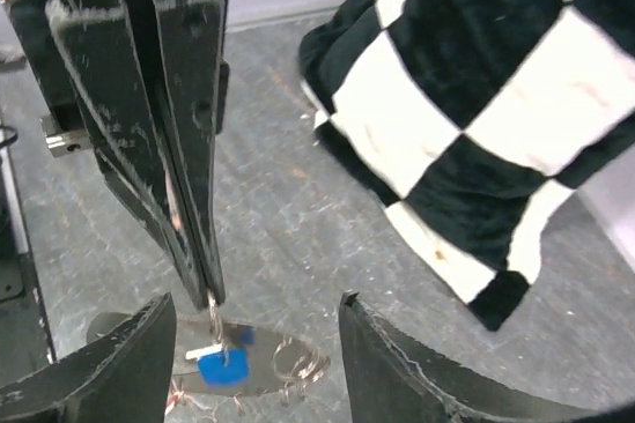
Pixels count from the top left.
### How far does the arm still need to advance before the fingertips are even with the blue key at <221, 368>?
I'd say 17mm.

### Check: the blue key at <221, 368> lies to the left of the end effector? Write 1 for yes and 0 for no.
1

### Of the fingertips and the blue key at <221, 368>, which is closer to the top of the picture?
The fingertips are nearer the top of the picture than the blue key at <221, 368>.

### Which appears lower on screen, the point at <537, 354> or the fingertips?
In the photo, the point at <537, 354> appears lower than the fingertips.

